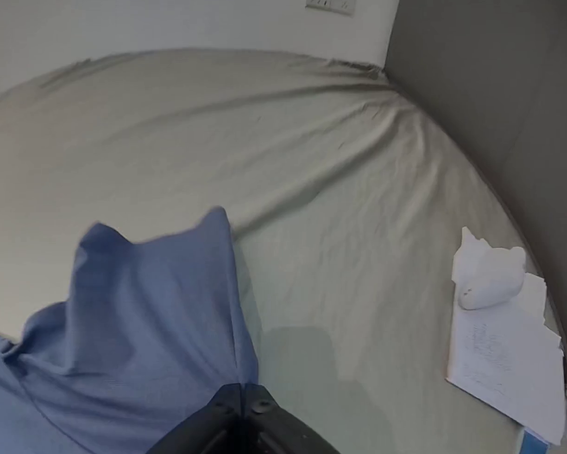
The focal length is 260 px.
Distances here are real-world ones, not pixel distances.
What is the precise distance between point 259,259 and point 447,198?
0.999ft

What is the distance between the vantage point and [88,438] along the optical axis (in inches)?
3.47

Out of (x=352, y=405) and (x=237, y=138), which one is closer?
(x=352, y=405)

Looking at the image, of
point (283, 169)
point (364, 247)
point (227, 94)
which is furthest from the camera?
point (227, 94)

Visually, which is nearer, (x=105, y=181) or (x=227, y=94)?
(x=105, y=181)

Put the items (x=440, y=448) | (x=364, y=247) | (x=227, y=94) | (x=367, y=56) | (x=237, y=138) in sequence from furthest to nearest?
(x=367, y=56)
(x=227, y=94)
(x=237, y=138)
(x=364, y=247)
(x=440, y=448)

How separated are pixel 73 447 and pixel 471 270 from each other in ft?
1.236

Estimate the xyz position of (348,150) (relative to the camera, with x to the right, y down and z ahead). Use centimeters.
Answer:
(9.6, -11.4, 37.6)

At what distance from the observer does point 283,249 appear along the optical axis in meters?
0.232

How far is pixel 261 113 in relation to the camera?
422 mm

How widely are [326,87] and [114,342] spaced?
0.654 m

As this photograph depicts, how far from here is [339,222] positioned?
10.55 inches

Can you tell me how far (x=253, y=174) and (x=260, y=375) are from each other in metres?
0.216

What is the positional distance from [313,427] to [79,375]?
0.157 metres

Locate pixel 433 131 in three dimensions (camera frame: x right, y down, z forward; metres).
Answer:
(0.358, -0.236, 0.549)

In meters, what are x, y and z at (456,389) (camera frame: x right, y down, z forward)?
(0.151, 0.125, 0.162)

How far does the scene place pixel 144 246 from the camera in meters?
0.194

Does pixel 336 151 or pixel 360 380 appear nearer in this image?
pixel 360 380

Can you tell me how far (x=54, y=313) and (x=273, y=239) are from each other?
0.191 meters

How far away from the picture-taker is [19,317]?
0.136 m

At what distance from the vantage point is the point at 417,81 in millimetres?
671

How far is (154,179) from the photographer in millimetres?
274

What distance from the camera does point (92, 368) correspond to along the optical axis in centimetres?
11.7
